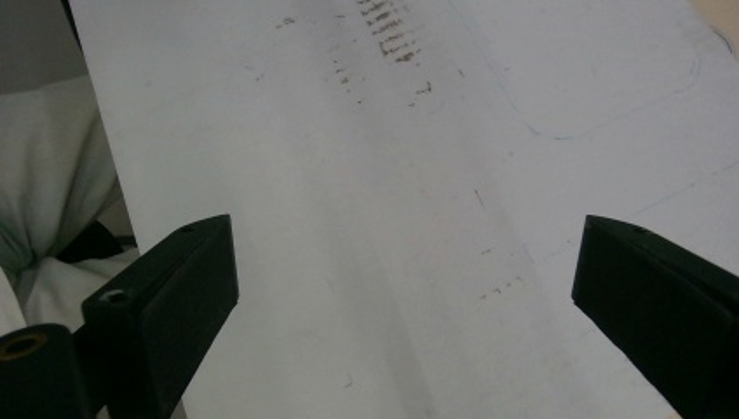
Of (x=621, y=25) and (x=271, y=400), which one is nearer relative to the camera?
(x=271, y=400)

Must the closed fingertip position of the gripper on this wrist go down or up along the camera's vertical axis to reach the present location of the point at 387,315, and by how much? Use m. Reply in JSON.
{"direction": "down", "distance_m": 0.065}

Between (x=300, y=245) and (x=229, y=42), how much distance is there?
0.18 m

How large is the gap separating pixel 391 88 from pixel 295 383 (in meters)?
0.23

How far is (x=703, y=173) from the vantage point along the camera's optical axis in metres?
0.29

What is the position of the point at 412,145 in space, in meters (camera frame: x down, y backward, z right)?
(-0.048, -0.290, 0.033)

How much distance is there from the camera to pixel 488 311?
0.26 metres

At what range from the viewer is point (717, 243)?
0.28m

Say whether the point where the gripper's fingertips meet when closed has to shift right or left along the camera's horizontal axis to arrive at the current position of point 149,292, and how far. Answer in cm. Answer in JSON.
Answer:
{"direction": "left", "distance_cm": 4.5}

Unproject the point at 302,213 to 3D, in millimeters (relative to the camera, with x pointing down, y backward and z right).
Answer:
(4, -273, -48)

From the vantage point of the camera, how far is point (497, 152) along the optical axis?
292mm

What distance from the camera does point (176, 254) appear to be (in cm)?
7.4

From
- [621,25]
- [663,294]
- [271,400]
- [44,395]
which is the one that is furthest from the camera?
[621,25]

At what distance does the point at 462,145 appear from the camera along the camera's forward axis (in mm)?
292

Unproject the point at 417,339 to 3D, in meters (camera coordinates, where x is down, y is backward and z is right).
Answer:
(0.087, -0.252, 0.032)

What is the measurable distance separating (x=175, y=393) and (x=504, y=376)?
0.760 feet

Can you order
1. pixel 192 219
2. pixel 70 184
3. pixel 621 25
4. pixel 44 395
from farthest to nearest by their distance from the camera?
pixel 70 184, pixel 621 25, pixel 192 219, pixel 44 395

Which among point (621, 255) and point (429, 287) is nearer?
point (621, 255)

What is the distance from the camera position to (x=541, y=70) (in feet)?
1.03

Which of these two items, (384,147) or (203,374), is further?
(384,147)

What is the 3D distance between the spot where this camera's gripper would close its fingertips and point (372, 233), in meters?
0.16

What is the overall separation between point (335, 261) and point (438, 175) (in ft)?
0.33

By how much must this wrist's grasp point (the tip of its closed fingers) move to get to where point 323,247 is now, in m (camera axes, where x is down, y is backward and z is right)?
(0.020, -0.155, -0.041)

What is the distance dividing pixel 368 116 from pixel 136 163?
0.580 ft

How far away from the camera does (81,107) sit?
432mm

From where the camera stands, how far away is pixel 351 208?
0.28m

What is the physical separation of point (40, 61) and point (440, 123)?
125.5cm
